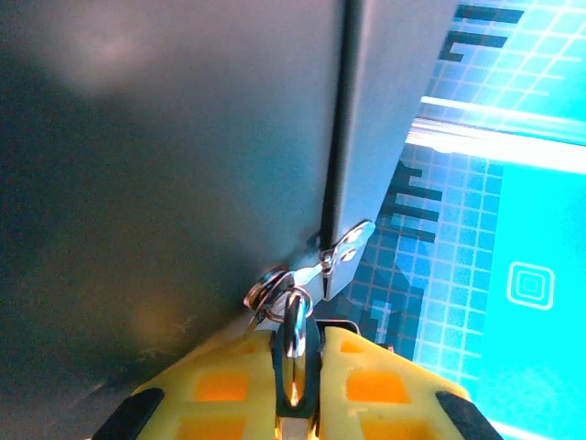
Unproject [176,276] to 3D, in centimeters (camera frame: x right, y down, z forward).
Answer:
(-2.0, 1.0, 6.1)

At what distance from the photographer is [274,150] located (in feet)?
0.205

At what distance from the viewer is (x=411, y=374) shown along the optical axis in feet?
0.221

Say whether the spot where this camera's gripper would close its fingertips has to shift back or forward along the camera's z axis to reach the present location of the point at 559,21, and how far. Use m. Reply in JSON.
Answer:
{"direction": "forward", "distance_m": 0.358}

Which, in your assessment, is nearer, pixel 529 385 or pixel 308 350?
pixel 308 350

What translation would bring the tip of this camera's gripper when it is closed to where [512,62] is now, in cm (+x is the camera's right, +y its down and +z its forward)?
(32.8, -26.9, 43.6)

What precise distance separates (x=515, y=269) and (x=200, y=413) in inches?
28.67

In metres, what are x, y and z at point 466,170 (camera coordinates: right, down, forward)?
(0.348, -0.097, 0.710)

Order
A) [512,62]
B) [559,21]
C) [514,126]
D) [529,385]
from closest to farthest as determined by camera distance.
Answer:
[559,21]
[512,62]
[529,385]
[514,126]

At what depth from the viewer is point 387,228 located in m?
0.697

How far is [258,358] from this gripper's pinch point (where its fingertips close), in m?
0.022

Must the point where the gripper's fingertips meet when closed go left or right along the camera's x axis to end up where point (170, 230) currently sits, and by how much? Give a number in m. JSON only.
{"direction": "left", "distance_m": 0.020}

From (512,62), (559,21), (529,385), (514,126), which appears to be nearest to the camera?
(559,21)

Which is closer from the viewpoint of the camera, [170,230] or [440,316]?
[170,230]

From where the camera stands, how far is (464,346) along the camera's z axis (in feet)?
2.041

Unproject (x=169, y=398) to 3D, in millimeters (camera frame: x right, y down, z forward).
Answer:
(-21, 30, 60)

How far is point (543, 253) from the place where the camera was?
65.0cm

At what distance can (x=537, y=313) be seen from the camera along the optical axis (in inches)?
24.53

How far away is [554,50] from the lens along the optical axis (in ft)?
1.608

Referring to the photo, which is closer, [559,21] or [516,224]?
[559,21]

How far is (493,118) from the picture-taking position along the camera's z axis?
2.147 feet

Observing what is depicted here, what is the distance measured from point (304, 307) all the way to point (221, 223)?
0.097 feet

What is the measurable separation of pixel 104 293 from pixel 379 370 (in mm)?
52

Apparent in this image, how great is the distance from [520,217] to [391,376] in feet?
2.409

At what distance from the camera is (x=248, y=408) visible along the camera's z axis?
5.7 cm

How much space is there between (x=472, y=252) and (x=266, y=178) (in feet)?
2.280

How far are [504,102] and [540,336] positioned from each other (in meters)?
0.411
